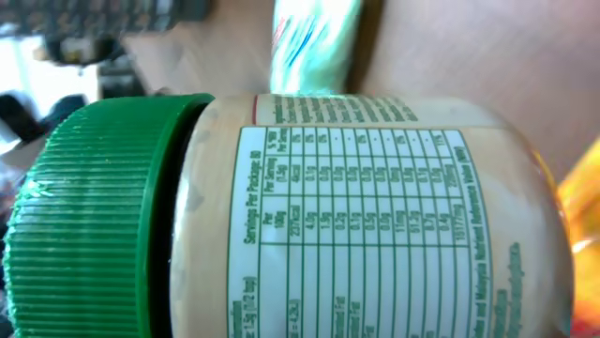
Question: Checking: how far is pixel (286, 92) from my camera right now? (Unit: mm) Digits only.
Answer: 213

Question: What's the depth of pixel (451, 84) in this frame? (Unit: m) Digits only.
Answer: 0.169

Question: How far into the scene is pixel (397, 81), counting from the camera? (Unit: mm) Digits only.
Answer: 194

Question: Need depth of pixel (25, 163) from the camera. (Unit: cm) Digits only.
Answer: 22.3

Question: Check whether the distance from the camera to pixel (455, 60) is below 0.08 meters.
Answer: No.

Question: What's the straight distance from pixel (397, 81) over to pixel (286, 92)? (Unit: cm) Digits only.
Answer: 7.4

